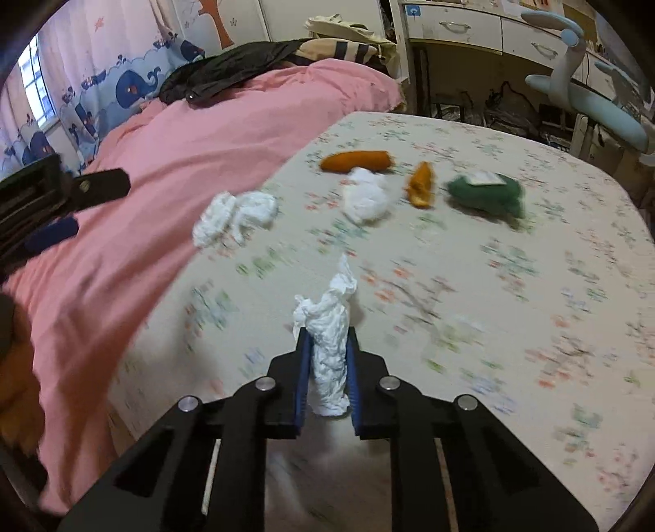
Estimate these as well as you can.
**What depth does the camera see pixel (194, 218) at, in mm?**
213

**What depth does the camera see pixel (168, 347) at, in mm?**
141

**What depth does the camera see pixel (400, 313) at, in mm?**
135

**What depth does the camera see pixel (244, 219) at, in mm?**
201

**What depth does the camera see pixel (396, 103) at, in mm?**
482

